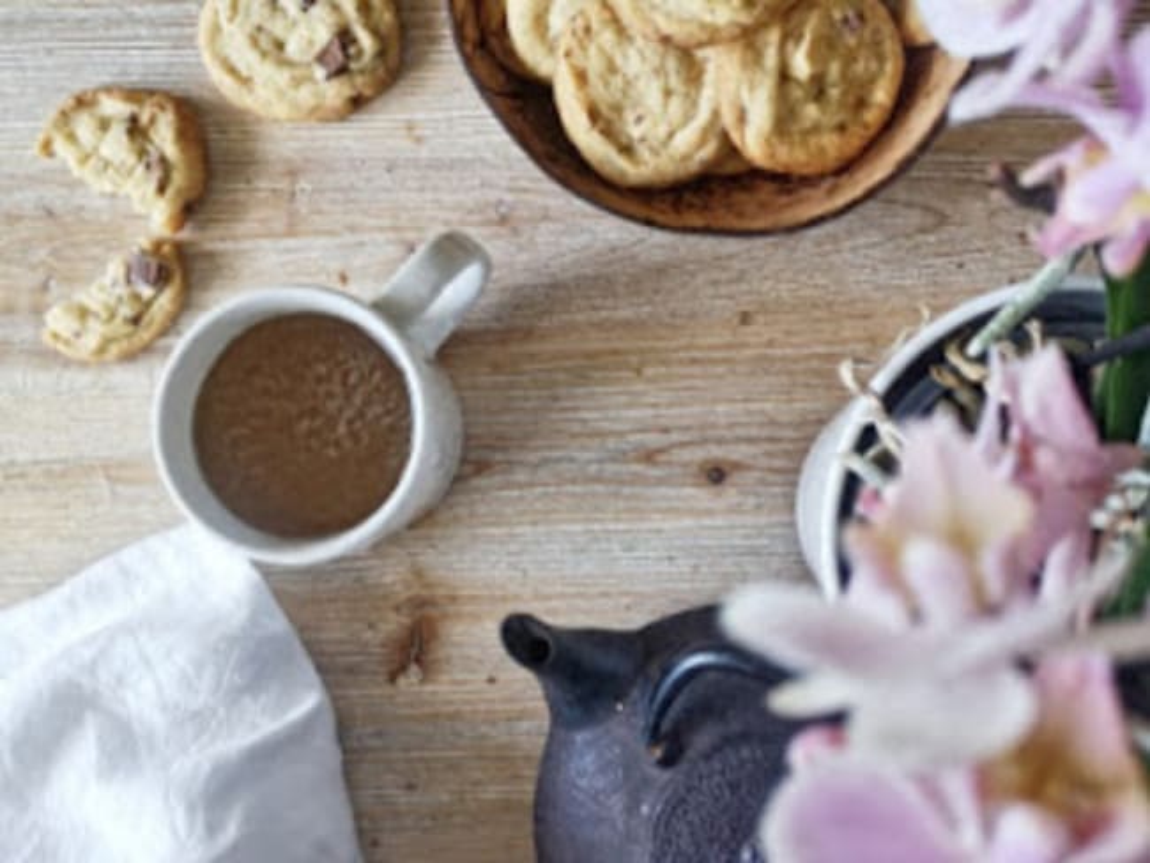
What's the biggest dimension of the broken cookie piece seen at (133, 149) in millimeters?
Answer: 56 millimeters.
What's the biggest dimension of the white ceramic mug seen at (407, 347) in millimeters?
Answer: 124 millimeters.
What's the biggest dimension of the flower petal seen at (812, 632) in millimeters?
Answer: 32 millimeters.
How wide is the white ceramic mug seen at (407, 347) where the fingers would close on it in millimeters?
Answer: 88 millimeters.
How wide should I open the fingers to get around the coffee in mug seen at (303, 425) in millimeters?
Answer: 72 millimeters.
